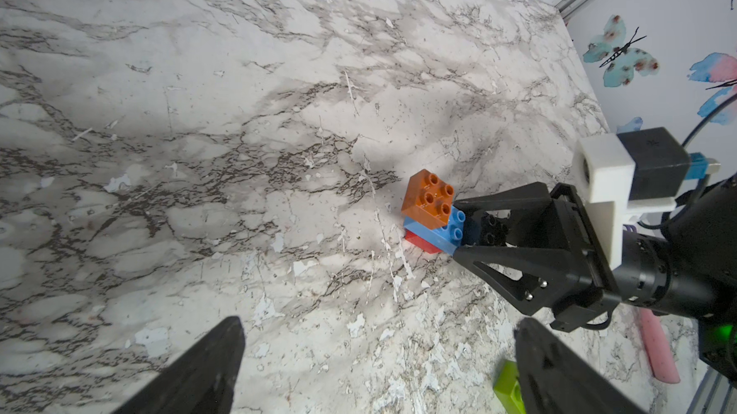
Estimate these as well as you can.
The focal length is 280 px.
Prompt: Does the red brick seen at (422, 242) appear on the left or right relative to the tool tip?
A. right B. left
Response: A

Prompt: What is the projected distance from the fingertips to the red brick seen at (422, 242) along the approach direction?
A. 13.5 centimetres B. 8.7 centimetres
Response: A

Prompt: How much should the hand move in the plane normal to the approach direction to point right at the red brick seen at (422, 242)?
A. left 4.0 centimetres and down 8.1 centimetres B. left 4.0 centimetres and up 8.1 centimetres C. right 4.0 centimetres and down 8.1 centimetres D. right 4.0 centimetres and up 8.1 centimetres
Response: C

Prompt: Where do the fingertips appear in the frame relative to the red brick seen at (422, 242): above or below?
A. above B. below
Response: B

